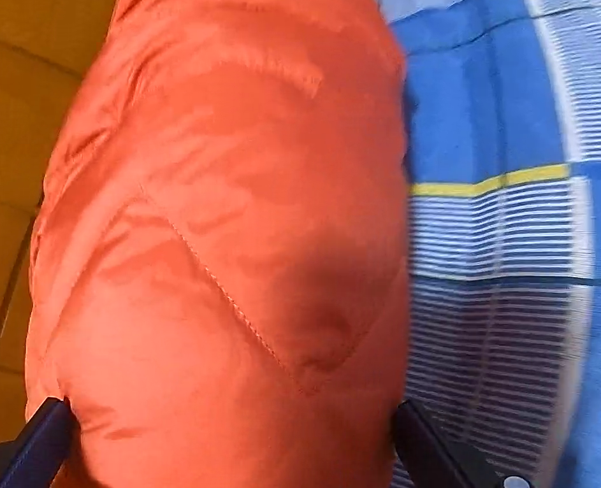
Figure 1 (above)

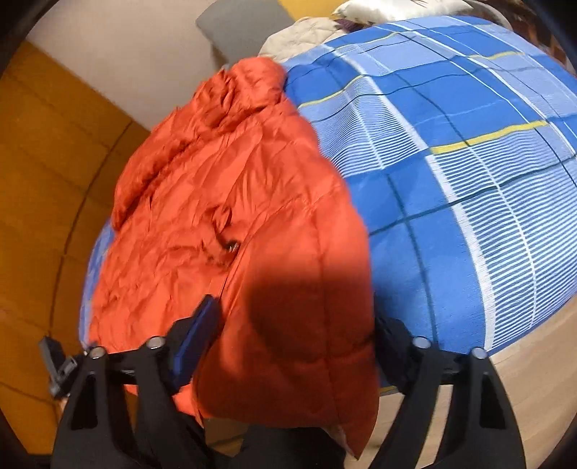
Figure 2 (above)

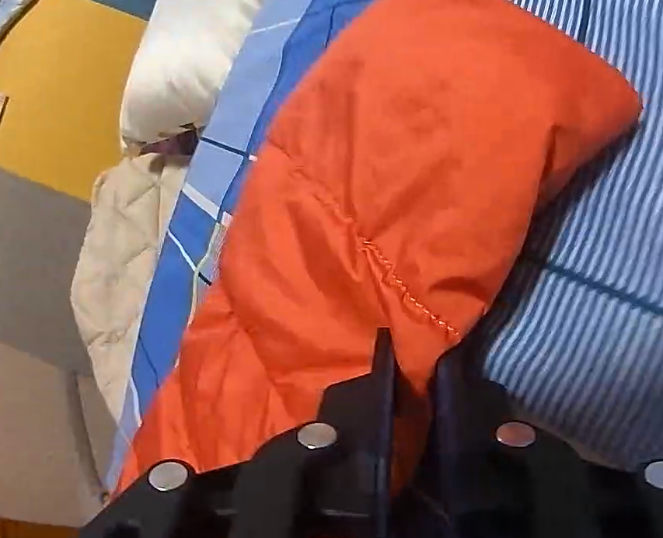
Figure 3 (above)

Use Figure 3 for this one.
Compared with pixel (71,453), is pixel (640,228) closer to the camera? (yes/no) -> Yes.
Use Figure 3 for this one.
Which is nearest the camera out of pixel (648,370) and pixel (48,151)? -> Should be pixel (648,370).
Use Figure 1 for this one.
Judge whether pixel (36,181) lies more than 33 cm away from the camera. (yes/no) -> Yes.
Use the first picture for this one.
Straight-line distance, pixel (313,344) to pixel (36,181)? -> About 100.0 cm, straight-line.
